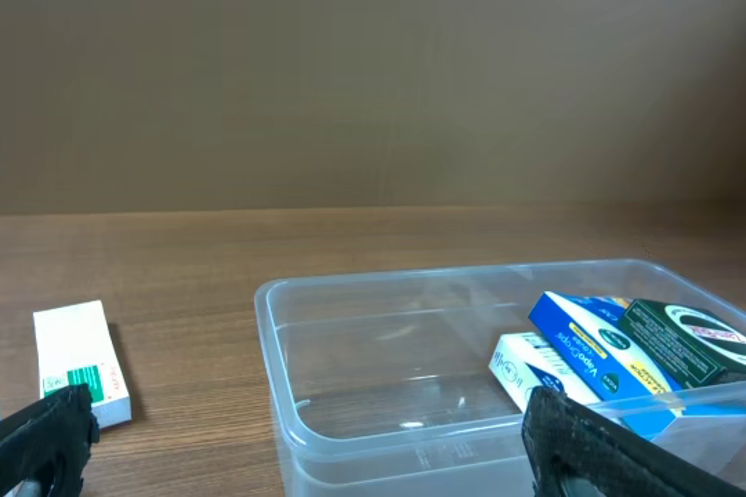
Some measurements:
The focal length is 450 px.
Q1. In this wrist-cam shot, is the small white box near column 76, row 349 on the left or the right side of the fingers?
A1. left

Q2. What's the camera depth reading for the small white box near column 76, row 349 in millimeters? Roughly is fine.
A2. 319 millimeters

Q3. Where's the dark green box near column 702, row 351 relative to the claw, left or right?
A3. right

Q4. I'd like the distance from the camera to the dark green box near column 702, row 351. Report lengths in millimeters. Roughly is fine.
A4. 259 millimeters

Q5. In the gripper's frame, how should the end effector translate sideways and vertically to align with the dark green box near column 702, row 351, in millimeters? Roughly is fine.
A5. right: 228 millimeters; down: 95 millimeters

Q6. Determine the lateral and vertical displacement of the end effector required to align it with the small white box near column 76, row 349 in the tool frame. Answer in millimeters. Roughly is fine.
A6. left: 169 millimeters; down: 133 millimeters

